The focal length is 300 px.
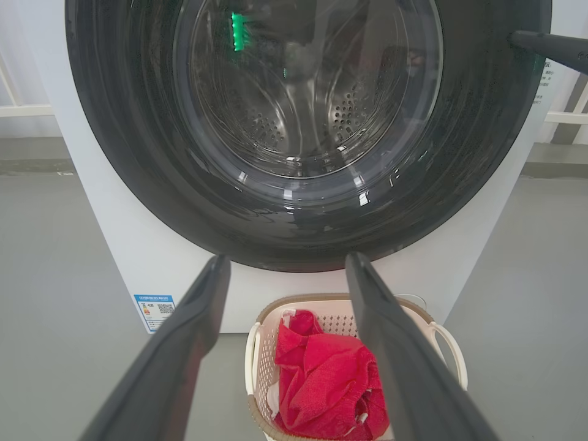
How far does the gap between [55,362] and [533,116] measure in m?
0.83

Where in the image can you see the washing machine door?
(140, 154)

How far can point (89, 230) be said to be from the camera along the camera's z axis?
2.685 feet

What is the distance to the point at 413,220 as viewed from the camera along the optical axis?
43.8 centimetres

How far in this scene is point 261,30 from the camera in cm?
34.3

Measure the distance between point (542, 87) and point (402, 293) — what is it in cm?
36.0

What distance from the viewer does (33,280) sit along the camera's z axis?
65.2 centimetres

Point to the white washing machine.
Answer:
(97,202)

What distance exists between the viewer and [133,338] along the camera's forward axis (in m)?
0.57

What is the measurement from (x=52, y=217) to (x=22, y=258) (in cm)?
18.2

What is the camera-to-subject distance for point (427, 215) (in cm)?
43.2

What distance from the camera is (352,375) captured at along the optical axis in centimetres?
43.6

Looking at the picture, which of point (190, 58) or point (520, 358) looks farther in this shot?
point (520, 358)

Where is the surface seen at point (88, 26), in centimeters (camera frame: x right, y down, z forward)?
(-18.4, -17.5, 26.2)

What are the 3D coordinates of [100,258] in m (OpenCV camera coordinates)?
(-0.491, 0.097, 0.733)

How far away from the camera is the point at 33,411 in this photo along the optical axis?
43.6cm

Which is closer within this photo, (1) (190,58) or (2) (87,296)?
(1) (190,58)

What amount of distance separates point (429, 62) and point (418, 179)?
0.15 meters

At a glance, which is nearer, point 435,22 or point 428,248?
point 435,22
